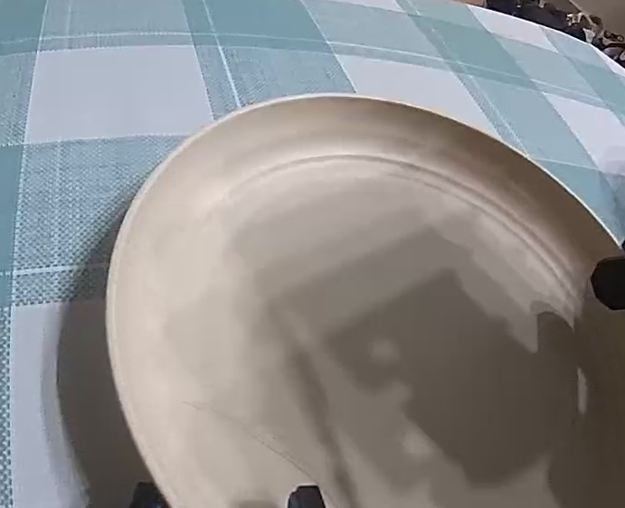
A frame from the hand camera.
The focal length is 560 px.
Nearer to camera: point (380, 174), or the large round cream ceramic plate at (384, 351)?
[A] the large round cream ceramic plate at (384, 351)
[B] point (380, 174)

A

Nearer to camera: point (181, 242), or point (436, 221)?
[A] point (436, 221)
[B] point (181, 242)

B

Nearer to camera: point (490, 44), or point (378, 178)?
[A] point (378, 178)
[B] point (490, 44)

A

